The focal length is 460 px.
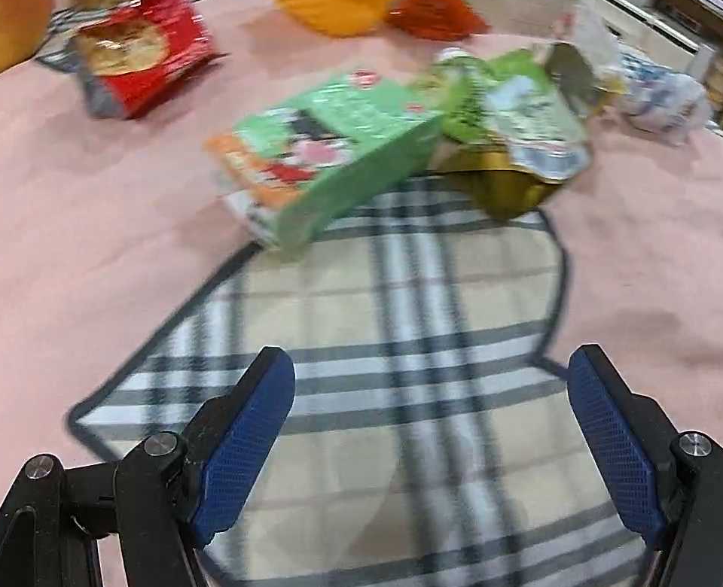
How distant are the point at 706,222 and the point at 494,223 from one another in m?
0.143

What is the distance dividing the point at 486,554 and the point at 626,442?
6.6 cm

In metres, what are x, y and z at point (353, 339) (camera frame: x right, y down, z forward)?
(-0.003, 0.015, 0.155)

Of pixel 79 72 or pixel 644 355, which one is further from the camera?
pixel 79 72

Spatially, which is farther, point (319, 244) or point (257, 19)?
point (257, 19)

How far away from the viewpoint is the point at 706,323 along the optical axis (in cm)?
17.0

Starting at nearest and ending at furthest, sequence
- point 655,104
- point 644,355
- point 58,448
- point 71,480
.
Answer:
point 71,480
point 58,448
point 644,355
point 655,104

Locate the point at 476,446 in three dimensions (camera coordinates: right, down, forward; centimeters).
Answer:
(3.4, 4.8, 13.6)

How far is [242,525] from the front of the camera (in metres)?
0.116

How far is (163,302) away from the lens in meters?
0.154

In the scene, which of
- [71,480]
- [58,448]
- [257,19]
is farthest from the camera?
[257,19]

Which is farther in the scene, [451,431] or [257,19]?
[257,19]

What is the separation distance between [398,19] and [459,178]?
156mm

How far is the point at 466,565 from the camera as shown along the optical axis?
114mm

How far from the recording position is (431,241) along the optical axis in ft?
0.590

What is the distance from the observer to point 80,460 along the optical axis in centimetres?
11.8

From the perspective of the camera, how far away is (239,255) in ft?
0.550

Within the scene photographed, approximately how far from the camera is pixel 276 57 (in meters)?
0.243

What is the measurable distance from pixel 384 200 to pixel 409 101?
0.043m

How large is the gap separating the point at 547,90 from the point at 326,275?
0.127 metres

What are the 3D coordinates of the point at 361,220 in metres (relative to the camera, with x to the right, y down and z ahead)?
(0.000, -0.029, 0.183)

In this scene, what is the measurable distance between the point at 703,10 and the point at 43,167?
1.502 meters

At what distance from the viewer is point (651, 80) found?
25.2 centimetres
